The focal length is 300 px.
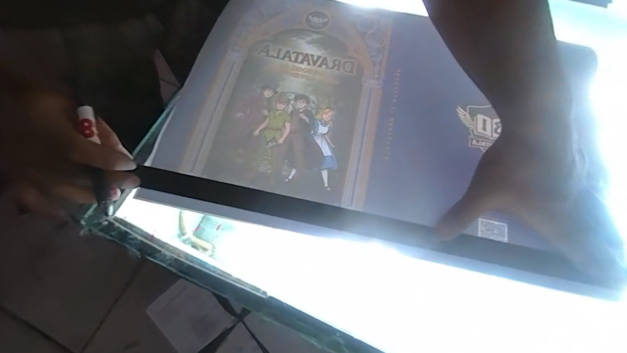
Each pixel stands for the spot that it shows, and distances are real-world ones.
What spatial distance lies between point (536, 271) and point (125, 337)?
1020 millimetres

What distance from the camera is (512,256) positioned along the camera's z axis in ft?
0.936

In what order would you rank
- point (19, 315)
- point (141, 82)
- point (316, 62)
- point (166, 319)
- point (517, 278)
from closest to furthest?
1. point (517, 278)
2. point (316, 62)
3. point (141, 82)
4. point (166, 319)
5. point (19, 315)

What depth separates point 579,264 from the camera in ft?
0.885

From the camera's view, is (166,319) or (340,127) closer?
(340,127)

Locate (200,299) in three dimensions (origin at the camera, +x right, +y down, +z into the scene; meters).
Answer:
(-0.224, 0.243, 0.588)

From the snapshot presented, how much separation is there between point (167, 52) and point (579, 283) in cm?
68.4

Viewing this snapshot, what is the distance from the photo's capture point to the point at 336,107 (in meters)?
0.339

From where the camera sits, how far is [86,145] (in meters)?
0.249

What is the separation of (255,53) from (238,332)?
517 mm

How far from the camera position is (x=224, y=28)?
0.381 m

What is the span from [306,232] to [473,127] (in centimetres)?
22.2

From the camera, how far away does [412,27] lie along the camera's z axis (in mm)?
391

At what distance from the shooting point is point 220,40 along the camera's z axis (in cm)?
36.7

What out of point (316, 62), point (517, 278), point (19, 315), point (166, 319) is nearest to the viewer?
point (517, 278)

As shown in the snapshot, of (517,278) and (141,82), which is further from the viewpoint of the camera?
(141,82)

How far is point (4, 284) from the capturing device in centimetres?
90.8

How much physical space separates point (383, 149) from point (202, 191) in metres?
0.196

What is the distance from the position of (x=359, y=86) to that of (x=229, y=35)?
175 mm

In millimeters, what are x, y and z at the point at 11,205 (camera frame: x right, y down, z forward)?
(-976, 93, 959)

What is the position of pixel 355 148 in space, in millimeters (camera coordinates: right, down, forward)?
(45, -31, 322)

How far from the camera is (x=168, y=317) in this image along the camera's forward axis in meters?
0.606

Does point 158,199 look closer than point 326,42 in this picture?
Yes
